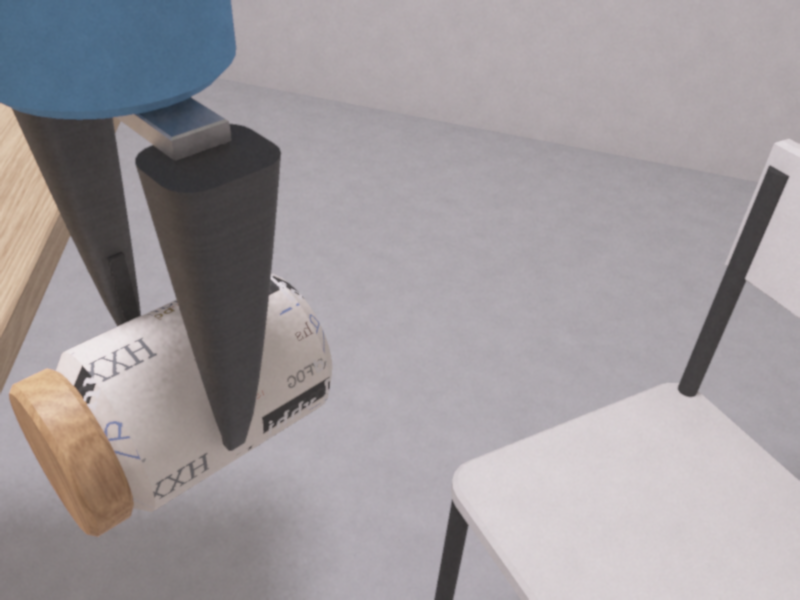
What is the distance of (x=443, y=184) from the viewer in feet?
8.038

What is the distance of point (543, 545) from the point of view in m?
0.888

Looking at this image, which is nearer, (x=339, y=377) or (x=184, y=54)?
(x=184, y=54)

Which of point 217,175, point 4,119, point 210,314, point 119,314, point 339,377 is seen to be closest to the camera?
point 217,175

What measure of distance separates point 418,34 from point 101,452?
102.68 inches

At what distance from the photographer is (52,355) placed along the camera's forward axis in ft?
5.666

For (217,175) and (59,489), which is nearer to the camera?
(217,175)

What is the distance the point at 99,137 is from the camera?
0.240 meters

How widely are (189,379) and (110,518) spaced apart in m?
0.049

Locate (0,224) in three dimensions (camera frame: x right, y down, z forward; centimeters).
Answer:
(-27.7, -5.2, 53.0)

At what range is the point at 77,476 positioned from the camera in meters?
0.226

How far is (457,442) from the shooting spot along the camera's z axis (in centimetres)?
160.6

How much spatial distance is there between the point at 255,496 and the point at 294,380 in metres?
1.272

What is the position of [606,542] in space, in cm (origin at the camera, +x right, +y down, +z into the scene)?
(24.2, 28.4, 89.7)

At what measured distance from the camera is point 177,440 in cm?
24.1

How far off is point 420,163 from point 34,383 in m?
2.368

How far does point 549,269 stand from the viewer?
6.958ft
